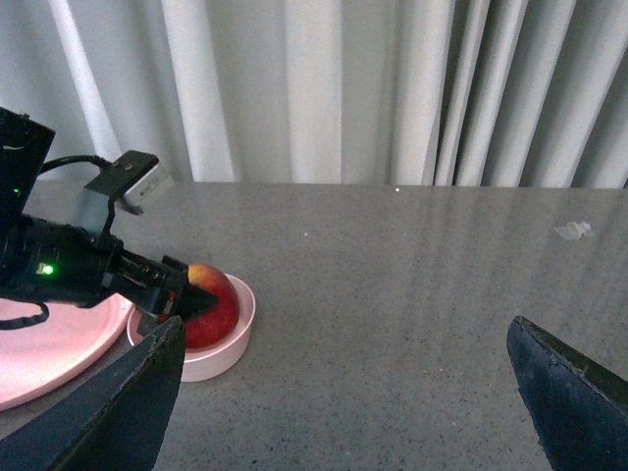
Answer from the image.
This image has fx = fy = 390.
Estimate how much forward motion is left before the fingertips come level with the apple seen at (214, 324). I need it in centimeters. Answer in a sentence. For the fingertips to be even with the apple seen at (214, 324), the arm must advance 19.3 cm.
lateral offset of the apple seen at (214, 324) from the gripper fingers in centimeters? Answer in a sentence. The left/right gap between the gripper fingers and the apple seen at (214, 324) measures 9.9 cm left.
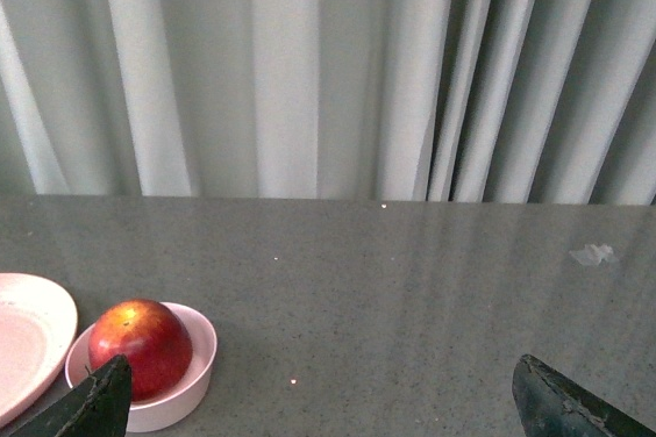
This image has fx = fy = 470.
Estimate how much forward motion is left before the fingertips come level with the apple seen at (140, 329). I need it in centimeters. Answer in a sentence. For the fingertips to be even with the apple seen at (140, 329), the arm must advance 19.7 cm.
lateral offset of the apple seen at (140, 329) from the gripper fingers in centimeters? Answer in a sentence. The left/right gap between the gripper fingers and the apple seen at (140, 329) measures 11.5 cm left.
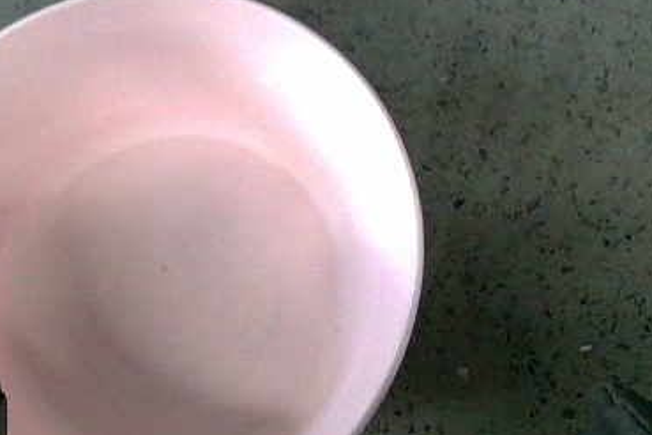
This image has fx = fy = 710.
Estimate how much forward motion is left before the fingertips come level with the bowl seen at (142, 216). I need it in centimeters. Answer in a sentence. For the fingertips to be even with the bowl seen at (142, 216), the arm must advance 9.1 cm.
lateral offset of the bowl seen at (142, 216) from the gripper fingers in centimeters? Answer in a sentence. The left/right gap between the gripper fingers and the bowl seen at (142, 216) measures 3.4 cm left.
